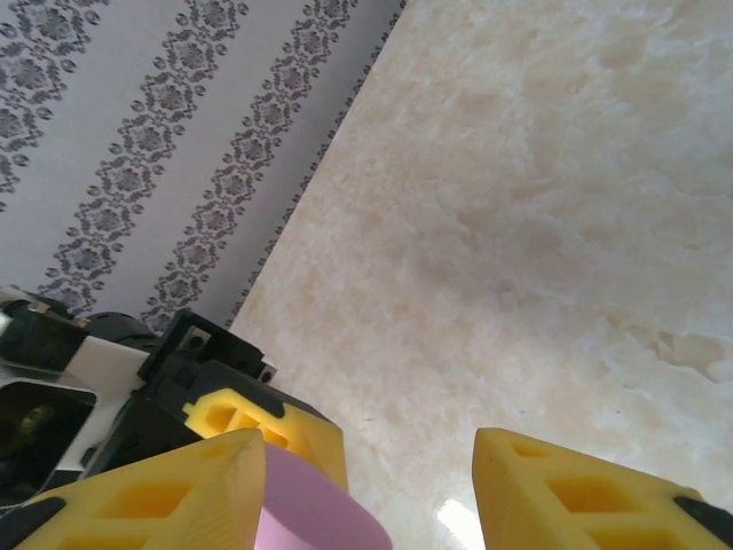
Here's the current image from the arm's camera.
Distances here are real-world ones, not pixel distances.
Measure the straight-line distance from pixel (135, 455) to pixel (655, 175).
40.2 cm.
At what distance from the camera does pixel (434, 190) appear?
50.7 cm.
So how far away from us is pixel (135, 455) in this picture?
17.7 cm.
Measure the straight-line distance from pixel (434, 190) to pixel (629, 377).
27.4 cm.
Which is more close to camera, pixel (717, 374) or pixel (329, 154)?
Pixel (717, 374).
